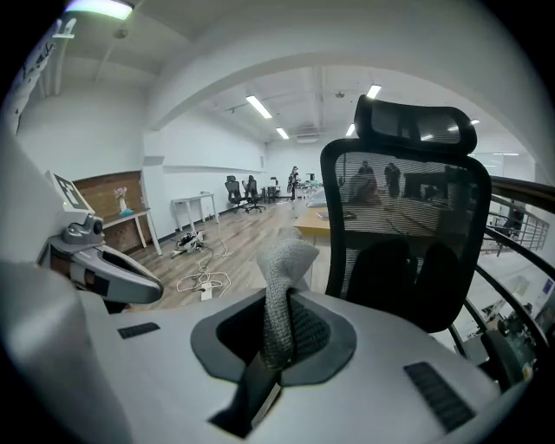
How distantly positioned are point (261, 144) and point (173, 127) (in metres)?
4.148

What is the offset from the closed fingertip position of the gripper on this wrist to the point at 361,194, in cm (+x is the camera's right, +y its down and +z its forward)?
(20.5, -12.2, 17.2)

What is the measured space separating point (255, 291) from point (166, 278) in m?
1.702

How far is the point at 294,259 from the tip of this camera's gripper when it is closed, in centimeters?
3.0

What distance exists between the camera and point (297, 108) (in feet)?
10.748

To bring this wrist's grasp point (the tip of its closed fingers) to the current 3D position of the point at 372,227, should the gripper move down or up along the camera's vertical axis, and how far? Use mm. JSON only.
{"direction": "up", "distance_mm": 44}

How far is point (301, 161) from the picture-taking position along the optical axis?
5.289 meters

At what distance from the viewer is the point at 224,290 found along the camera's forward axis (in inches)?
41.64

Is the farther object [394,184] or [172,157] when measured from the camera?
[172,157]

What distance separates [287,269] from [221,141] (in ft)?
14.700

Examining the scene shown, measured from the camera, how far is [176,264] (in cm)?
141.5

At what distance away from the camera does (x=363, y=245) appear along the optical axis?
0.274 metres

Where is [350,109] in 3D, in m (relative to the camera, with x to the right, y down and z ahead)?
(2.270, -3.577, 3.009)

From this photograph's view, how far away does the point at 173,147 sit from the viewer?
2120 millimetres

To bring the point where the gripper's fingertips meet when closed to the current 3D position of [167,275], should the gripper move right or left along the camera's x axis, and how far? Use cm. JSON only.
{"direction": "left", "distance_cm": 127.0}

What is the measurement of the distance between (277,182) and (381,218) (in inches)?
227.98

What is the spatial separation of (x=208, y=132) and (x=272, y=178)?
328.2 cm

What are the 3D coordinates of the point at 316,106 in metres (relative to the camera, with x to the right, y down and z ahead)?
(1.145, -3.567, 3.096)

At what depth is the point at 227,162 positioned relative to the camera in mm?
3801

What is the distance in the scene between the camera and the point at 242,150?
434.4 centimetres

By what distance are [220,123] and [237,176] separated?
183.6 cm

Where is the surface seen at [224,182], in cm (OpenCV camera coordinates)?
(-171.7, -130.6, 387.2)

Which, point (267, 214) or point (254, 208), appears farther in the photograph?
point (254, 208)

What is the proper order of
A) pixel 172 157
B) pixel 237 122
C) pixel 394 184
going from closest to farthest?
1. pixel 394 184
2. pixel 172 157
3. pixel 237 122

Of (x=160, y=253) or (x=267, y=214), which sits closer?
(x=160, y=253)

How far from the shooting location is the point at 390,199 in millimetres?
247

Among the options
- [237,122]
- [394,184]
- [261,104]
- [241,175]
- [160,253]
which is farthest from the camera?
[241,175]
